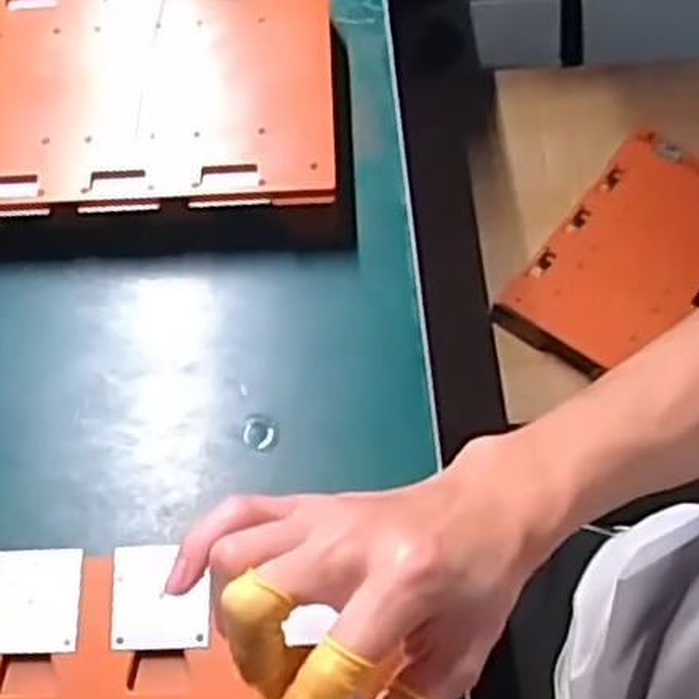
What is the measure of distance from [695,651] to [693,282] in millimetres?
551

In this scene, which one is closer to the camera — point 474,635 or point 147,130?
point 474,635

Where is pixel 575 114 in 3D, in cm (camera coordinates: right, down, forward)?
(22.3, -23.1, 102.0)

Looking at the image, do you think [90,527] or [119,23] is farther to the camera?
[119,23]

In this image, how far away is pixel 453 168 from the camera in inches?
40.02

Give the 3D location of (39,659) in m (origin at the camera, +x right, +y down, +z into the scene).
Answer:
(-0.140, 0.140, 0.415)

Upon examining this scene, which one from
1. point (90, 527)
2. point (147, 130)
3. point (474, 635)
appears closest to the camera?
point (474, 635)

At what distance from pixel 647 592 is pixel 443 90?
61.8 cm

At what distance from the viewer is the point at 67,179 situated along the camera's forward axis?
527 millimetres

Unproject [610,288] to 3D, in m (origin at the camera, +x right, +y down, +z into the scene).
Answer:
(0.232, -0.051, 0.900)

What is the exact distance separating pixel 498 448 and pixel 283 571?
0.131 m

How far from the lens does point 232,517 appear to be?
1.074 feet

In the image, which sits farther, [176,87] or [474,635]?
[176,87]

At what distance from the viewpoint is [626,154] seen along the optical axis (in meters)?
0.943

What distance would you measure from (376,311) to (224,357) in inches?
3.47

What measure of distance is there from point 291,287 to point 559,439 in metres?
0.203

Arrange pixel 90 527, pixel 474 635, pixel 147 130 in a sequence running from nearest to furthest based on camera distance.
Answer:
pixel 474 635 → pixel 90 527 → pixel 147 130

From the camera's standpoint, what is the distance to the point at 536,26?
57.16 inches

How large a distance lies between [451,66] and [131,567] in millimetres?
1160

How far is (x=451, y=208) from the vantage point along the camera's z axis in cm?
103.3

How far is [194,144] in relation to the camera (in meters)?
0.537

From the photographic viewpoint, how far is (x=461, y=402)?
111.2 centimetres

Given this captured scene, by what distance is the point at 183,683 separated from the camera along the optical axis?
40.9 centimetres
